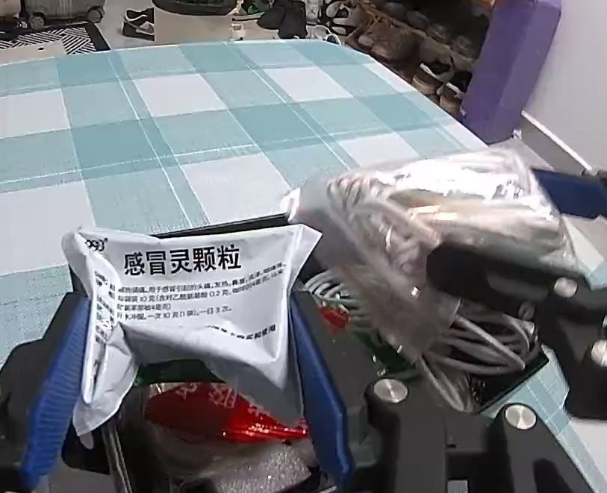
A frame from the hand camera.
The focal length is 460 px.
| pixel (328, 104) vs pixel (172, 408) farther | pixel (328, 104) |
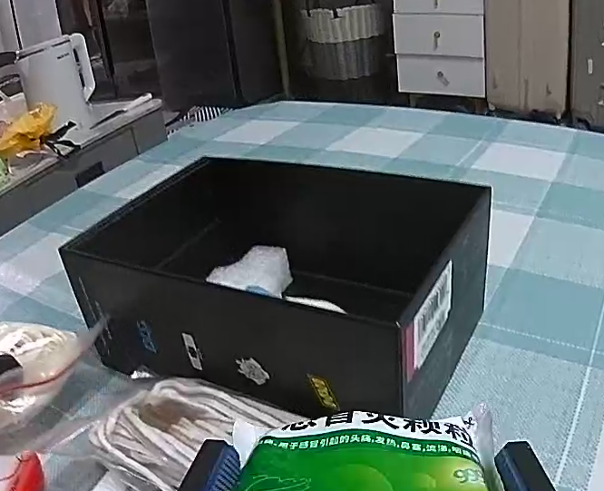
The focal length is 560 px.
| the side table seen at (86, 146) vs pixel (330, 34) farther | pixel (330, 34) |
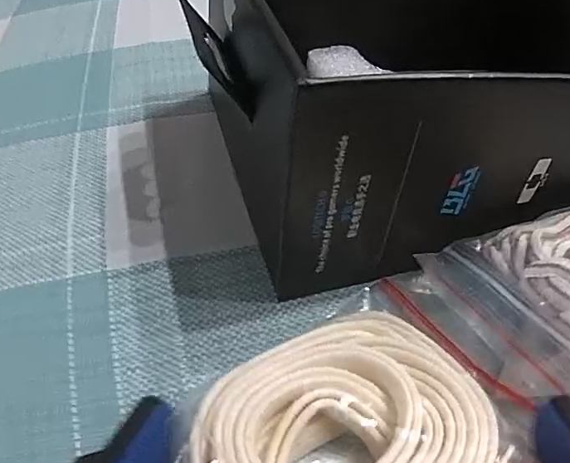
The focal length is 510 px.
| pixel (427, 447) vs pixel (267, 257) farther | pixel (267, 257) |
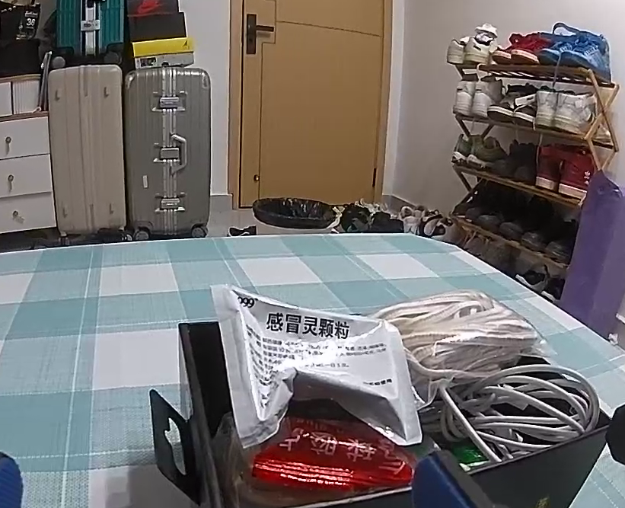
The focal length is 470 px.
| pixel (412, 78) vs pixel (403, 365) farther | pixel (412, 78) |
